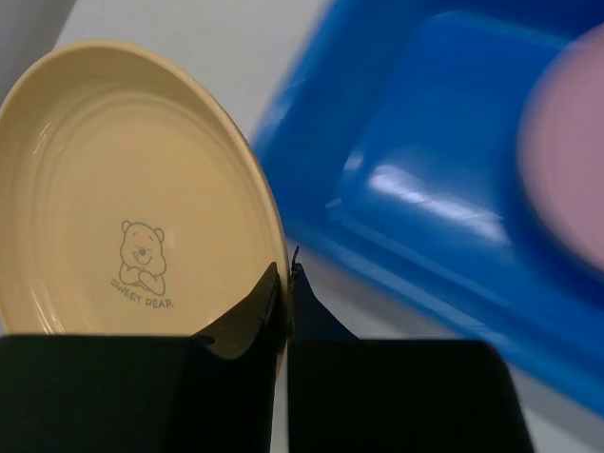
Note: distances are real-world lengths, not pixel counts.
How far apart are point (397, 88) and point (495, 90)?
3.57 inches

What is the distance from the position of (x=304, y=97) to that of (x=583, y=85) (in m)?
0.20

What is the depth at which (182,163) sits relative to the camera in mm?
168

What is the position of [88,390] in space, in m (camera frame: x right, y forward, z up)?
(-0.018, 0.031, -0.014)

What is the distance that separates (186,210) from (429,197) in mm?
250

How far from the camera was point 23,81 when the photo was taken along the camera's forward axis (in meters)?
0.17

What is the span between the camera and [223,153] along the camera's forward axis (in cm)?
15.8

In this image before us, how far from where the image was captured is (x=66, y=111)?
7.14 inches

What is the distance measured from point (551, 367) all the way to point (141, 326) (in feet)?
0.72

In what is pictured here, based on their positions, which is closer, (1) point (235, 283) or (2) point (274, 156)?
(1) point (235, 283)

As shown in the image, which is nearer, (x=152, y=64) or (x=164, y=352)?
(x=164, y=352)

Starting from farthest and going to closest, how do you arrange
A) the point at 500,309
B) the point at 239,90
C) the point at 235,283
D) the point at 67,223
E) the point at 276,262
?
the point at 239,90 > the point at 500,309 > the point at 67,223 > the point at 235,283 > the point at 276,262

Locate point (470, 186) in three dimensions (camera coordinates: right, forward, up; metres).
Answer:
(0.155, 0.341, 0.037)

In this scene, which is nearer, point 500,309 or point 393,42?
point 500,309

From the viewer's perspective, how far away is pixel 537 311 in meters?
0.31

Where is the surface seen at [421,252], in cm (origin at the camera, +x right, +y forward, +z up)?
(11.1, 34.5, -2.4)

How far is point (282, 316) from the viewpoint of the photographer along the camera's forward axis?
0.301 ft

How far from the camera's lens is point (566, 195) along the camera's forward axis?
25.8cm

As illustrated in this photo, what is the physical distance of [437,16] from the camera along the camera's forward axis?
0.38 meters

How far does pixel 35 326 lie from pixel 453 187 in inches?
13.17

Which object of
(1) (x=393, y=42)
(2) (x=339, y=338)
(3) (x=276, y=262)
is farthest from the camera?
(1) (x=393, y=42)

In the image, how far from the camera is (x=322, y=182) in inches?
14.46

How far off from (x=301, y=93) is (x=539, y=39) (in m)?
0.24
